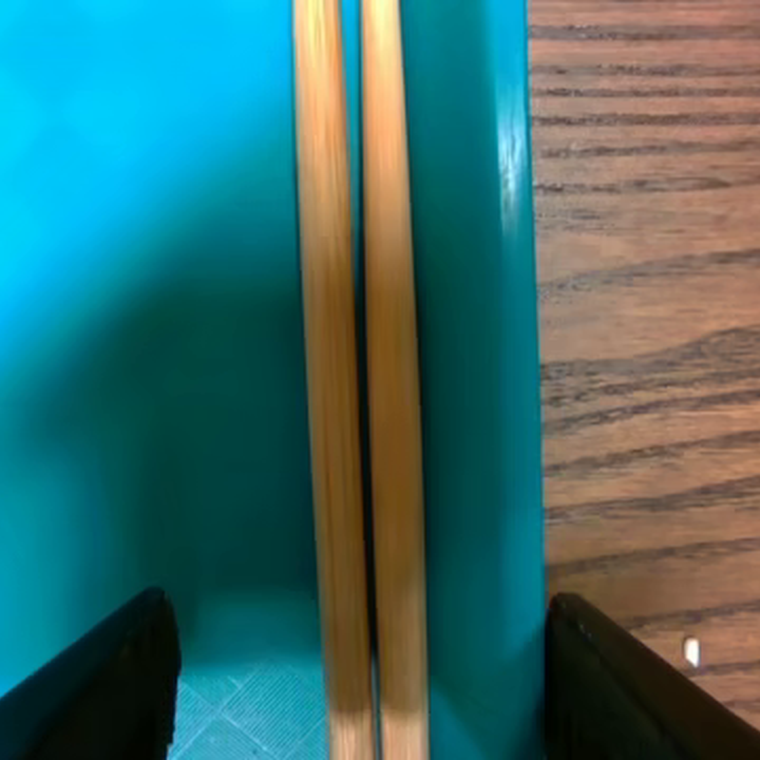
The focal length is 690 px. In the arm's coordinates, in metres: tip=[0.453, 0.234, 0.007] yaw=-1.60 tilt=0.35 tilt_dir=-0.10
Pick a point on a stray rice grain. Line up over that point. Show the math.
Stray rice grain: pixel (691, 653)
Spot straight below the gripper: (355, 628)
Error right in the image ~ 0.053 m
Error up in the image ~ -0.009 m
Image right, in the arm's axes = (cos(yaw), sin(yaw)) = (cos(-1.60), sin(-1.60)) = (-0.029, -1.000)
Image up, in the arm's axes = (-sin(yaw), cos(yaw)) = (1.000, -0.029)
Move = error right * image right + error up * image up = 0.053 * (-0.029, -1.000) + (-0.009) * (1.000, -0.029) = (-0.011, -0.053) m
Goal = tip + move = (0.453, 0.234) + (-0.011, -0.053) = (0.442, 0.181) m
Distance to move = sqrt((-0.011)**2 + (-0.053)**2) = 0.054 m
Lined up before the move (within 0.02 m)? 0.054 >= 0.02, so no
